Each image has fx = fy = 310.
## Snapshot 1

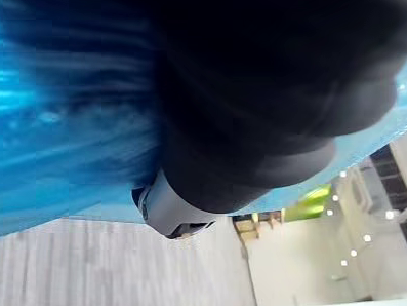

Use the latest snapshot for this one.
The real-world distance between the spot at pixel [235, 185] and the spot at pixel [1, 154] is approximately 6.3 cm.
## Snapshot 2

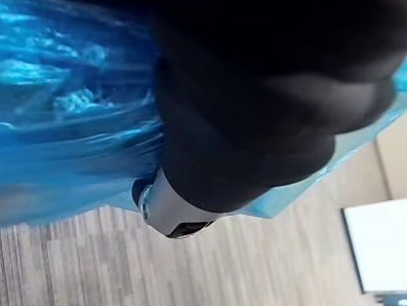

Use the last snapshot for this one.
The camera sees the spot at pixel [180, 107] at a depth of 8.7 cm.
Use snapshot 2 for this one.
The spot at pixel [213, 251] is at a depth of 112.4 cm.
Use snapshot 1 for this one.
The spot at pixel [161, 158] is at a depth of 9.1 cm.
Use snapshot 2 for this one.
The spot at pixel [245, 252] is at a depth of 131.7 cm.
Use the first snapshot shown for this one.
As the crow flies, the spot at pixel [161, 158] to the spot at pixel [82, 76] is 3.1 cm.
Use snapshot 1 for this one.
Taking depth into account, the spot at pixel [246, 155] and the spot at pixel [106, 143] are 4.2 cm apart.
